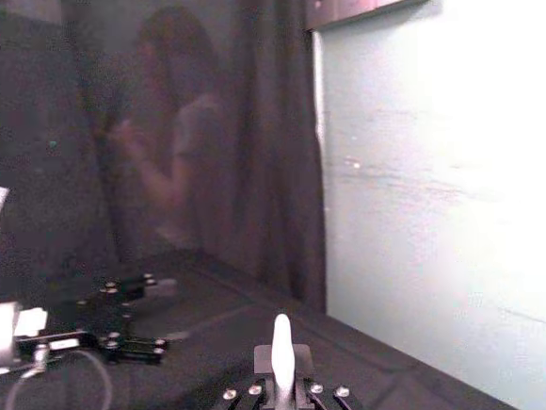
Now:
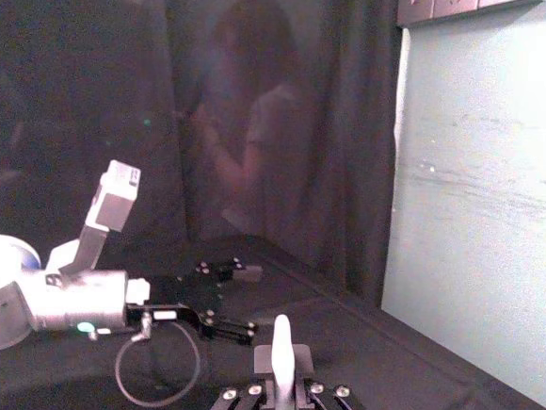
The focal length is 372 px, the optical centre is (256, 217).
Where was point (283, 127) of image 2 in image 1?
[207, 137]
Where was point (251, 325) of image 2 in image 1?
[161, 342]
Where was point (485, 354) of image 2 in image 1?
[425, 339]
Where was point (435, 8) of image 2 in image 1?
[338, 11]
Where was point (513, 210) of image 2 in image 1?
[432, 197]
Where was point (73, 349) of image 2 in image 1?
out of view
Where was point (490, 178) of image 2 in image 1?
[408, 168]
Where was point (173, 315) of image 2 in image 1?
[74, 342]
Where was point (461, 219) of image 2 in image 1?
[388, 210]
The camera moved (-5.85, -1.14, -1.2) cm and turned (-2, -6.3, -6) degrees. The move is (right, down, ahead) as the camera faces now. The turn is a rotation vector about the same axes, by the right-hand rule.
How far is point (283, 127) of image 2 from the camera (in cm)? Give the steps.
Match in image 1: (207, 137)
Lens distortion: small
Without the rotation = (207, 137) rotated by (2, 6.3, 6) degrees = (257, 121)
Parallax in x = 257 - 283 = -26 px
Pixels from centre = 257 - 256 = 1 px
Depth = (focal length * move right - pixels from centre * move ahead) / parallax = (372 * (-5.85) - 1 * (-1.2)) / (-26) = (-2176.2 - (-1.2)) / (-26) = -2175 / (-26) = 83.7 cm
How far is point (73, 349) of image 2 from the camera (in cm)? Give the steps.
Match in image 1: out of view, so can't triangulate
Depth: about 49.3 cm
